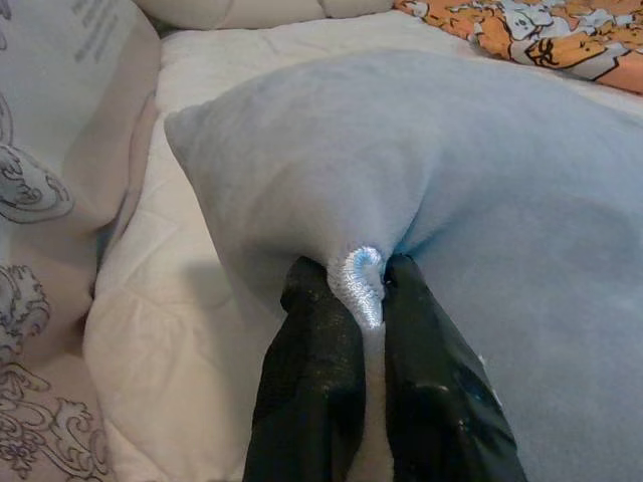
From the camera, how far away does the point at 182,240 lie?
1.428 feet

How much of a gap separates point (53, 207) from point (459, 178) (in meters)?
0.347

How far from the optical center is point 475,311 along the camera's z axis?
105 millimetres

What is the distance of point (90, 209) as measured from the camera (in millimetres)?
406

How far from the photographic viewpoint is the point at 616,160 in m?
0.150

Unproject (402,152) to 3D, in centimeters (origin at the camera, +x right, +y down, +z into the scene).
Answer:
(1.9, -2.2, 10.1)

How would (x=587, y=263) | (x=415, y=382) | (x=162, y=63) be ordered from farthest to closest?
(x=162, y=63)
(x=587, y=263)
(x=415, y=382)

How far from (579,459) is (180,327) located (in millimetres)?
318

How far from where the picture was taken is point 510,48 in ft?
2.754

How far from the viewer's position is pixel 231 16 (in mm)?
1059

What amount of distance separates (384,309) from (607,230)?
10.0 cm

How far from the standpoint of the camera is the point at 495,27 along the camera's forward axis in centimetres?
92.0

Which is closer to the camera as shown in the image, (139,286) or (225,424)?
(225,424)

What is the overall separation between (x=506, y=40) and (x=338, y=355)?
1000 mm

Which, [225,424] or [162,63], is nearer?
[225,424]

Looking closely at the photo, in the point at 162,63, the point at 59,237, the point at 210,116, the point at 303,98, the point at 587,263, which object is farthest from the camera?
the point at 162,63

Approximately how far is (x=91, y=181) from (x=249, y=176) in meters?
0.379

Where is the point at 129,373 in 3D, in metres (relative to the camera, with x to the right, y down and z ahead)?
(-0.152, 0.101, 0.319)

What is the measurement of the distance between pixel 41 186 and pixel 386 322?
1.176ft

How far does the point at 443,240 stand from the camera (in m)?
0.115

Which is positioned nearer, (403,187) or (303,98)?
(403,187)

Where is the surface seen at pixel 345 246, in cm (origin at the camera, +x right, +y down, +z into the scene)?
(0.4, 0.1, 7.7)

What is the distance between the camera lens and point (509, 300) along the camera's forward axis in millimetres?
108
